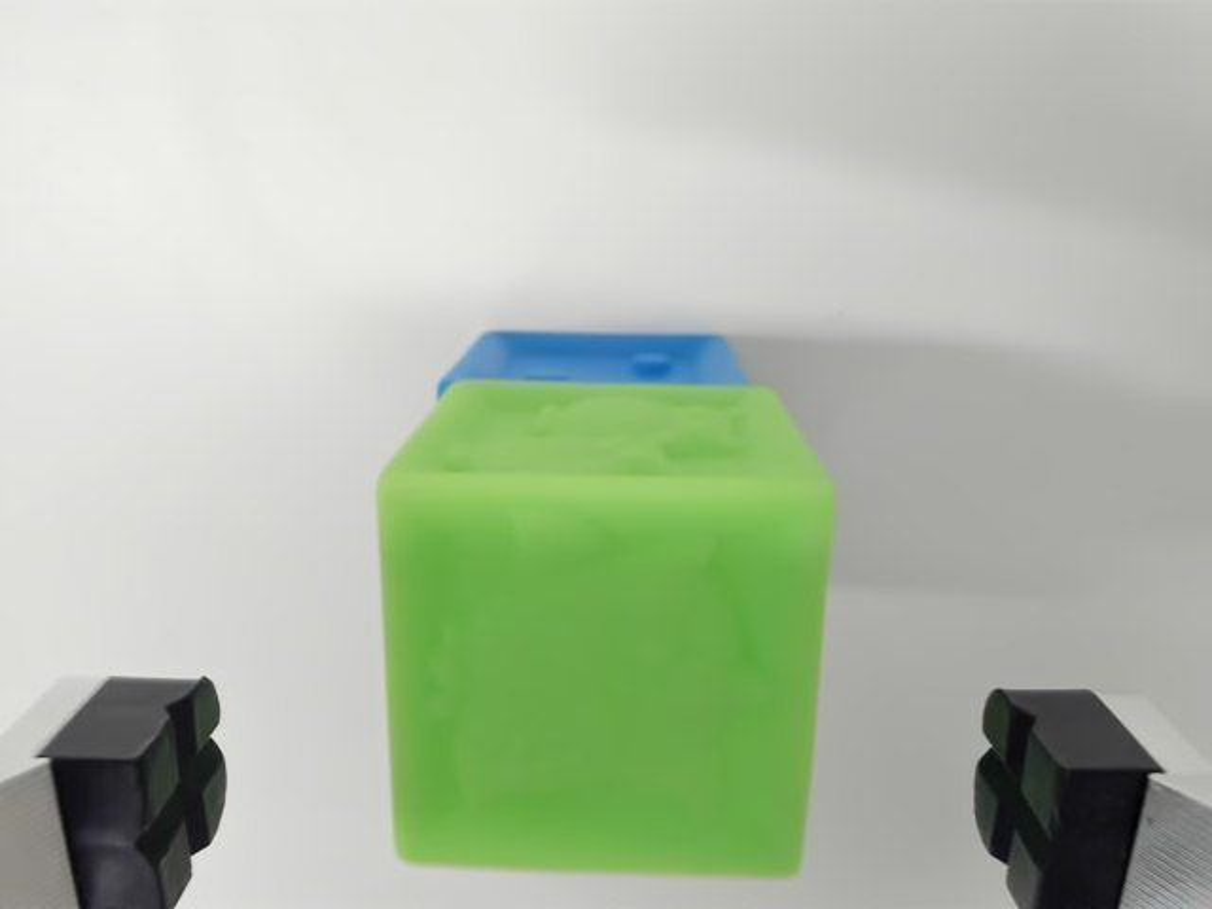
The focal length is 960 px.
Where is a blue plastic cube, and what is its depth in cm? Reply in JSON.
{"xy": [502, 355], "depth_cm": 19.0}
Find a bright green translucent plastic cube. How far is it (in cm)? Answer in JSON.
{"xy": [608, 550], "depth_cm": 11.1}
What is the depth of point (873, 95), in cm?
19.9
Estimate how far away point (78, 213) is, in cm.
20.7
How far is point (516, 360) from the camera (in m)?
0.19
